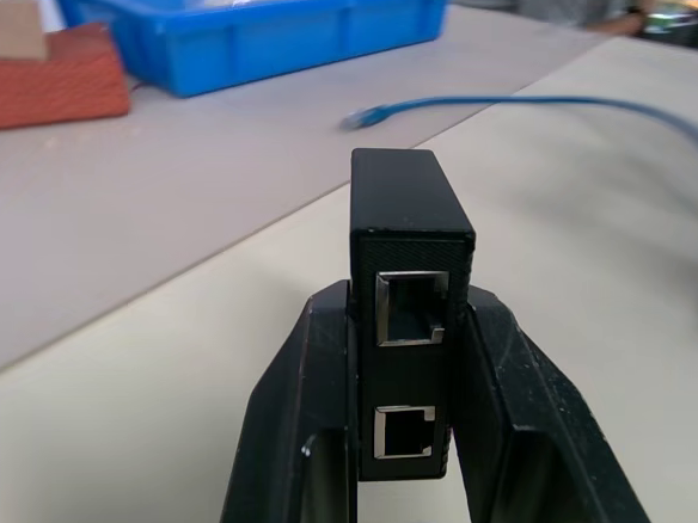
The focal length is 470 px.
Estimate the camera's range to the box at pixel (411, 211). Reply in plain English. The box at pixel (411, 211) is at a depth of 7.6 centimetres.
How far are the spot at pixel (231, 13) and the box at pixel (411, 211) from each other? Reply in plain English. Measured in 3D, the distance from the spot at pixel (231, 13) to the box at pixel (411, 211) is 30.9 centimetres.
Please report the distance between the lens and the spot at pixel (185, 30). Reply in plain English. Looking through the camera, the spot at pixel (185, 30) is about 31.2 centimetres away.
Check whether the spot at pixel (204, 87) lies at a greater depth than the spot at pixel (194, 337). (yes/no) yes
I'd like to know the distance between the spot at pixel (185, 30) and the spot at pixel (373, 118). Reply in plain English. A straight line from the spot at pixel (185, 30) to the spot at pixel (373, 118) would be 13.6 centimetres long.
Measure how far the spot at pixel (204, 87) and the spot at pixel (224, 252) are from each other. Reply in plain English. The segment joining the spot at pixel (204, 87) and the spot at pixel (224, 252) has a length of 19.7 centimetres.
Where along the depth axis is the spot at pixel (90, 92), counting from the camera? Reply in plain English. The spot at pixel (90, 92) has a depth from the camera of 29.7 centimetres.
